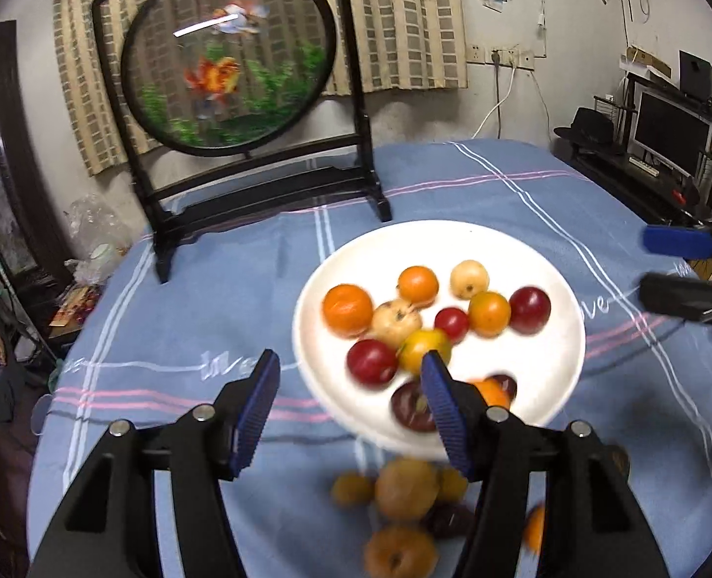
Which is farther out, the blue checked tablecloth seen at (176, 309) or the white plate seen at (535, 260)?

blue checked tablecloth

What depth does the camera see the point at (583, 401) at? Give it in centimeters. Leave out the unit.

18

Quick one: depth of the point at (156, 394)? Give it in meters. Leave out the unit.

0.23

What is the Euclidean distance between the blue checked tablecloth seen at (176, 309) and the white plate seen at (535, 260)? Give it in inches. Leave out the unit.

16

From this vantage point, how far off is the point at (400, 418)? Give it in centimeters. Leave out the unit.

19

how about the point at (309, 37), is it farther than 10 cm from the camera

Yes.

